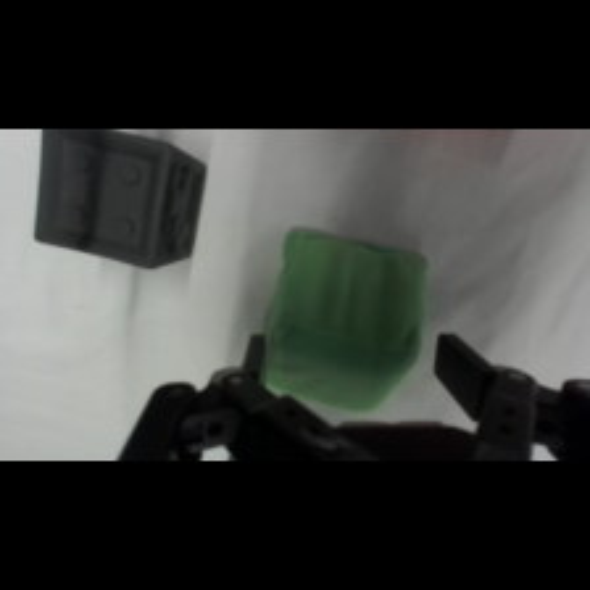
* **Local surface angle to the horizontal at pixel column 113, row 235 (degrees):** 8
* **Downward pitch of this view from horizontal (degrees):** 78
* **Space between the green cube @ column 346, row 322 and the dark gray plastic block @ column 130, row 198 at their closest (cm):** 5.2
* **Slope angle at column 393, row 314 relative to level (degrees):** 26
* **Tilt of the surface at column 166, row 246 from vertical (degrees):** 1
